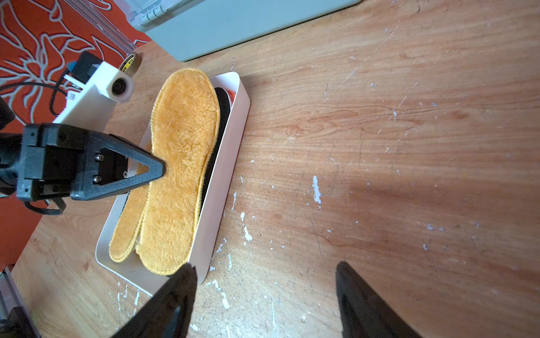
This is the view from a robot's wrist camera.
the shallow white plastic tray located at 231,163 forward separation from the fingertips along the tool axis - 16.2 cm
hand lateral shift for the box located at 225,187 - 5.1 cm left
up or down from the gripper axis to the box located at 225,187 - down
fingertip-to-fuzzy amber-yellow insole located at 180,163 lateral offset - 10.1 cm left
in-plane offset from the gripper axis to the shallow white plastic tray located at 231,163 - 4.6 cm left / 2.3 cm down
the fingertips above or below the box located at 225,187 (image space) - below
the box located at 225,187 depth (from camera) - 24.2 cm
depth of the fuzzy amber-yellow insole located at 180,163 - 22.6 cm
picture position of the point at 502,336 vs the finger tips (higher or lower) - lower
